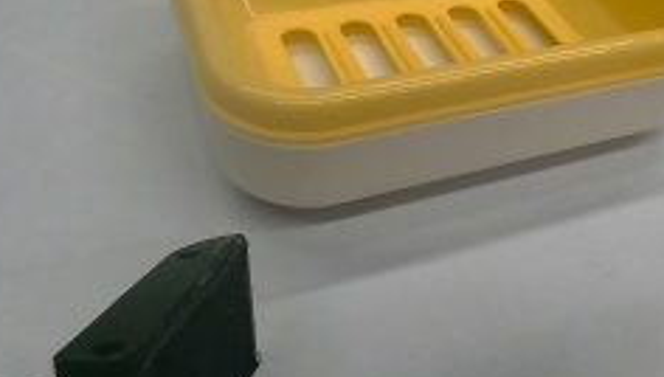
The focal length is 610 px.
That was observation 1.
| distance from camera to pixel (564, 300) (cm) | 12.9 |
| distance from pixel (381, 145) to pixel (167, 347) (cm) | 7.0 |
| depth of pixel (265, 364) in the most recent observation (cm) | 12.2 |
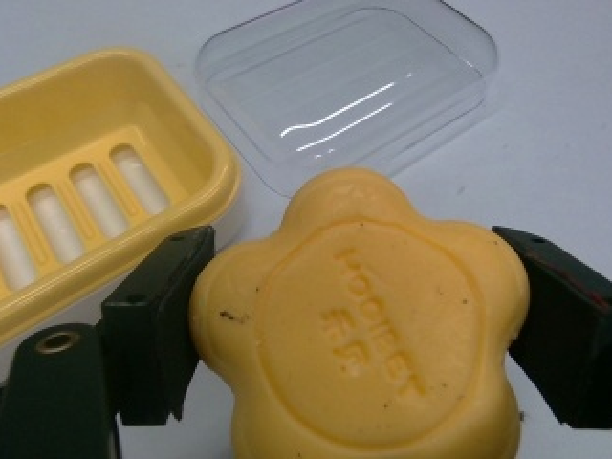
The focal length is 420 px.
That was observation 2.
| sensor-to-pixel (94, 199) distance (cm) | 16.6 |
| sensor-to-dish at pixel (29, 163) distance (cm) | 16.7 |
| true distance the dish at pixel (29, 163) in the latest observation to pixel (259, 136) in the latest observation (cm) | 9.4 |
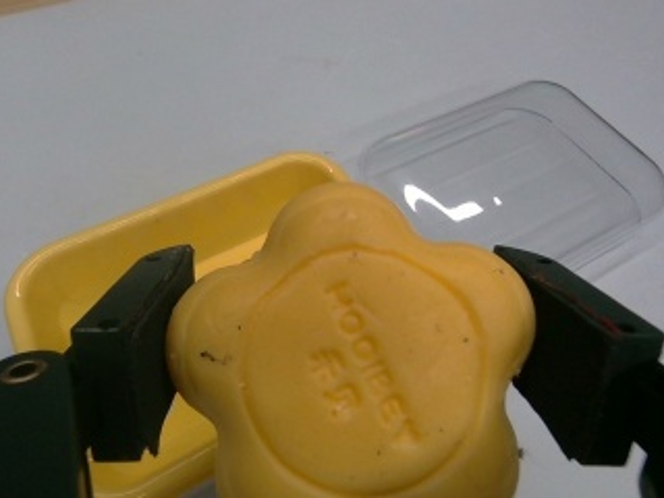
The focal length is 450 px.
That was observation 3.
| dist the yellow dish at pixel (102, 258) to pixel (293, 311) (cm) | 11.9 |
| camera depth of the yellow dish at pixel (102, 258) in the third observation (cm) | 15.7 |
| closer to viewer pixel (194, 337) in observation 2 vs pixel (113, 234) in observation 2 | pixel (194, 337) in observation 2 |
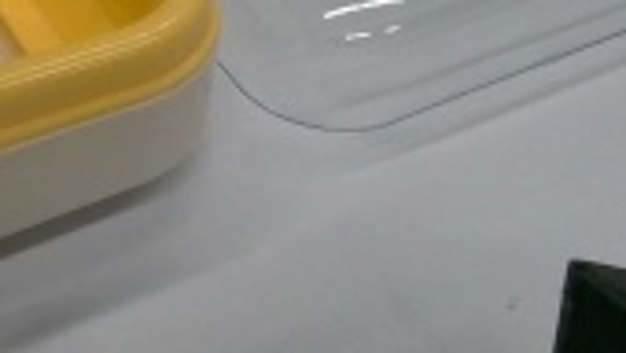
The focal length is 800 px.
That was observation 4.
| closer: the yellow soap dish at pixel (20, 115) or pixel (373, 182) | yellow soap dish at pixel (20, 115) |
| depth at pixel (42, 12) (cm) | 15.5 |
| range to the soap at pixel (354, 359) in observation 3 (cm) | 6.5 |
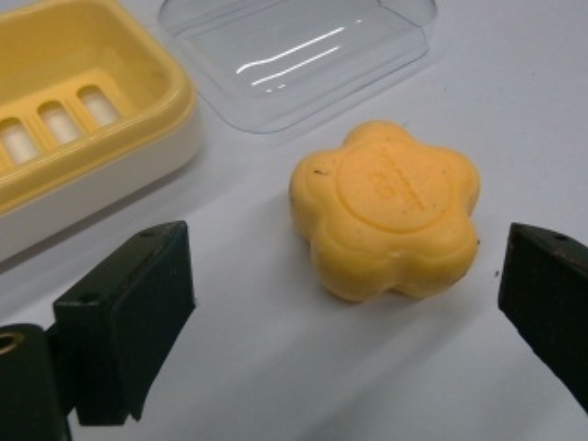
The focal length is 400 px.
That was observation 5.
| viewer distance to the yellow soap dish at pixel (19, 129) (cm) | 17.3 |
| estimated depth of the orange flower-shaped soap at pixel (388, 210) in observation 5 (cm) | 11.9 |
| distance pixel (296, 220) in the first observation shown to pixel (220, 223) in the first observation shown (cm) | 1.7 |
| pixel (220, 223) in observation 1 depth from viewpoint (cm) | 14.7 |
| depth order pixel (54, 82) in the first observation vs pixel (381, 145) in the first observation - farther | pixel (54, 82) in the first observation |
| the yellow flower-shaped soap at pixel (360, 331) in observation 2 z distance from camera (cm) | 6.5 |
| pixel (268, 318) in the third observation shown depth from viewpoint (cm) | 6.7 |
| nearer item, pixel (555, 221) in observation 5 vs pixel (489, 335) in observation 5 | pixel (489, 335) in observation 5 |
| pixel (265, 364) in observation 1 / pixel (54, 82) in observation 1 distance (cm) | 10.7 |
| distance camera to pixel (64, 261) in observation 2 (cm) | 15.3 |
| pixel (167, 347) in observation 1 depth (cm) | 6.9 |
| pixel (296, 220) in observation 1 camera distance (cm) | 14.6 |
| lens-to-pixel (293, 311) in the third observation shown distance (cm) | 6.7 |
